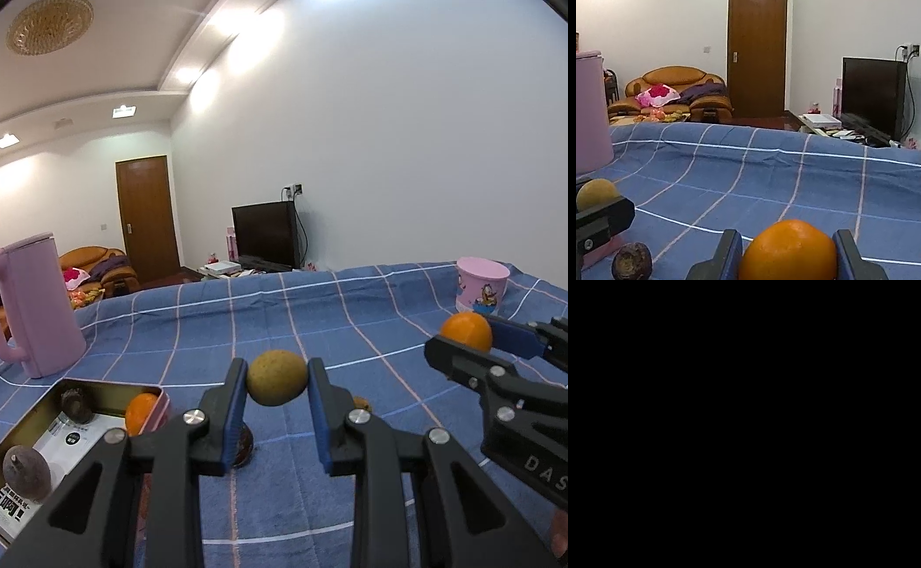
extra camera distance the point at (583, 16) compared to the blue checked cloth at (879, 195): 355 cm
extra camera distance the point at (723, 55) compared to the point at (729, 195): 393 cm
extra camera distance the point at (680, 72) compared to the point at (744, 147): 351 cm
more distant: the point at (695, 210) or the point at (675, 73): The point at (675, 73)
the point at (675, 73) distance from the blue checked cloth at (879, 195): 392 cm
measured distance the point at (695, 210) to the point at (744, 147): 14 cm
